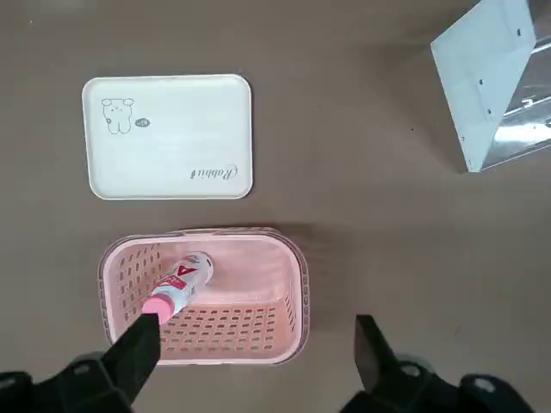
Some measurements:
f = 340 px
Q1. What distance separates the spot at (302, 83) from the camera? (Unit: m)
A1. The depth is 0.591 metres.

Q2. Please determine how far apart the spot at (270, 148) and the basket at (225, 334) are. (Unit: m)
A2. Around 0.333 metres, point to point.

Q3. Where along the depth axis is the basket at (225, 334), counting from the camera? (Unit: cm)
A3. The camera is 55.7 centimetres from the basket at (225, 334).

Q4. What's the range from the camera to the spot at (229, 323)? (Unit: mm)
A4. 589 millimetres, roughly.

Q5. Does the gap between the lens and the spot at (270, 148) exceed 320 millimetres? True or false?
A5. true

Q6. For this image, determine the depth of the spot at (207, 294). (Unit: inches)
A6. Somewhere near 25.4 inches.

